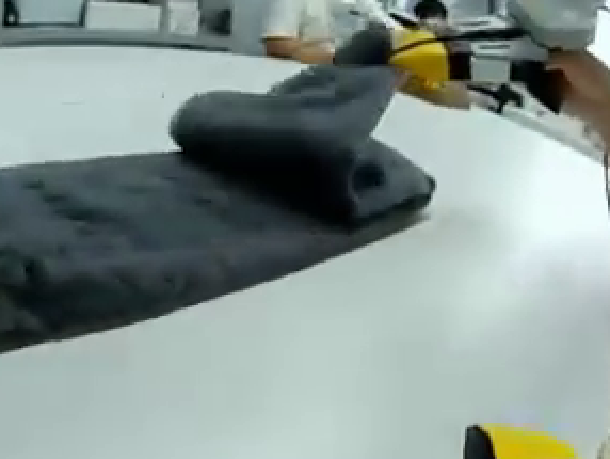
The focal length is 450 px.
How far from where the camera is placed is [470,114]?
1442 millimetres

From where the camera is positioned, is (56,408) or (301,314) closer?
(56,408)

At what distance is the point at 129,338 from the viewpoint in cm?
17.2

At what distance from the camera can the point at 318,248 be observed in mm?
272

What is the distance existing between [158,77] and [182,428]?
27.48 inches

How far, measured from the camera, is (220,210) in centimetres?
27.3

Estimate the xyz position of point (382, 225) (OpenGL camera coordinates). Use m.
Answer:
(0.061, 0.003, -0.349)

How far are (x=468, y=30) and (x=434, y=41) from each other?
37mm

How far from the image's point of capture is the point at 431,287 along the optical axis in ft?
0.92

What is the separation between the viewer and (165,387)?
155 millimetres

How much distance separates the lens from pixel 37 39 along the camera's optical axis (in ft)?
5.95

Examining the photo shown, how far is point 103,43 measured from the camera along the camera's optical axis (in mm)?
2324

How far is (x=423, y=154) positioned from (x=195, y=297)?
0.50 metres

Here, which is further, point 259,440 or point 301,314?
point 301,314

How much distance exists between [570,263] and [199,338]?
14.86 inches

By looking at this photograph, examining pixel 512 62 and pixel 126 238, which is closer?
pixel 126 238

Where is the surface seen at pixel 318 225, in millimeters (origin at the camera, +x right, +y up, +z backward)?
(9, 3, -290)

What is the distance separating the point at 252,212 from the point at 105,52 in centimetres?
88.0

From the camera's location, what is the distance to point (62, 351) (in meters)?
0.15

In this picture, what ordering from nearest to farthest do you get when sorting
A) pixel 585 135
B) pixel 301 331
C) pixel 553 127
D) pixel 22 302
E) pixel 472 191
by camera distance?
pixel 22 302, pixel 301 331, pixel 472 191, pixel 553 127, pixel 585 135

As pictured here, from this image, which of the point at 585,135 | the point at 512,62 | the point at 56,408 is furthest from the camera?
the point at 585,135

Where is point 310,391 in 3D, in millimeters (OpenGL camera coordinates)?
(4, -65, -174)

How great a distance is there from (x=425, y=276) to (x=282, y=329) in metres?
0.12
